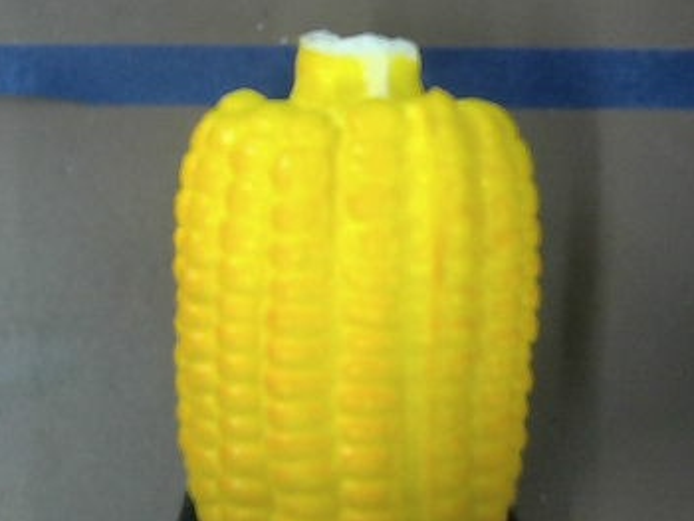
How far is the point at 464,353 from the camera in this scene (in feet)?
0.391

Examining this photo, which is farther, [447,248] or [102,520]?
[102,520]

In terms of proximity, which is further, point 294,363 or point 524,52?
point 524,52

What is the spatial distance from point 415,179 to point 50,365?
78 mm

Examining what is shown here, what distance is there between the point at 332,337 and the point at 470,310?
0.059 ft

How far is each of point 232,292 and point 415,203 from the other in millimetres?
26

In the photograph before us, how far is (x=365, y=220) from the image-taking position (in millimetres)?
115

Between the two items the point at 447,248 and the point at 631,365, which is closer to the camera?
the point at 447,248

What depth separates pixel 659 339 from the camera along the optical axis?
0.538ft

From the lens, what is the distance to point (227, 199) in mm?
118

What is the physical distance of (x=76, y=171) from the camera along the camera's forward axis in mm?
152

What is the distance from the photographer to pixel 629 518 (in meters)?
0.169

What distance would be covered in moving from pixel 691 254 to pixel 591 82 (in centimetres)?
3.4

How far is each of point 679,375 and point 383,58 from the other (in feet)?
0.267

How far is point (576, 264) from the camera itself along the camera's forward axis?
0.528ft

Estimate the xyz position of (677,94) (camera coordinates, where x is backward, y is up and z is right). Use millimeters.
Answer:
(-157, 28, 55)

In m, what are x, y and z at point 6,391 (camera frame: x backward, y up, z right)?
(-0.157, -0.023, -0.059)

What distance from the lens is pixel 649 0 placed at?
15.4cm

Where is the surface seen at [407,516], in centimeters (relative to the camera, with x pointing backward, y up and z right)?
(-12.1, -3.3, 0.8)

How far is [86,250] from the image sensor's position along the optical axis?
154 millimetres
